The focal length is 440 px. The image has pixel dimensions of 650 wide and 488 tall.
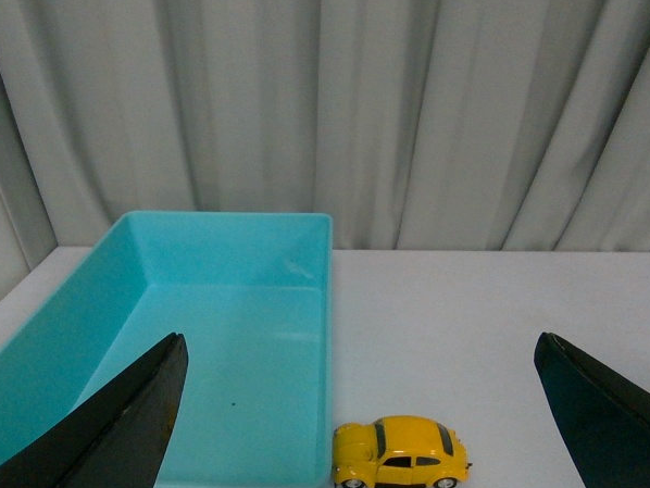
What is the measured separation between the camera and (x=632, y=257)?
2.090ft

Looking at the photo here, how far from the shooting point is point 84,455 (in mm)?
62

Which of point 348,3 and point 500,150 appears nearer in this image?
point 348,3

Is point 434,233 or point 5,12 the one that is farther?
point 434,233

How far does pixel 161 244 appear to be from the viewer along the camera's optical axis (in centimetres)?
52.5

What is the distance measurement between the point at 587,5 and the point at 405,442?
0.480 meters

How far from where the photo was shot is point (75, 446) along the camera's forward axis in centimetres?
6.4

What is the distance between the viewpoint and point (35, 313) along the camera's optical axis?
1.144 feet

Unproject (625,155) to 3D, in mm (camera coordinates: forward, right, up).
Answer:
(541, 372, 109)

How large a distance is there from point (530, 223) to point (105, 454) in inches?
24.87

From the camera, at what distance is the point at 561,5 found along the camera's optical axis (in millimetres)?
462

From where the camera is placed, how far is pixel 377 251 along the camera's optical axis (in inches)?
25.19

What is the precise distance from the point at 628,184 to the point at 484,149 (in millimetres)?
204

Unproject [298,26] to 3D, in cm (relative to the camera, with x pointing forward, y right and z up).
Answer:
(46.8, -2.9, 23.6)

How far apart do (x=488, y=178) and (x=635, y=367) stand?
264mm

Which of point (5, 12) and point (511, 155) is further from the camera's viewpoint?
point (511, 155)

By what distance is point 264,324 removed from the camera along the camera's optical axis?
49.5 centimetres
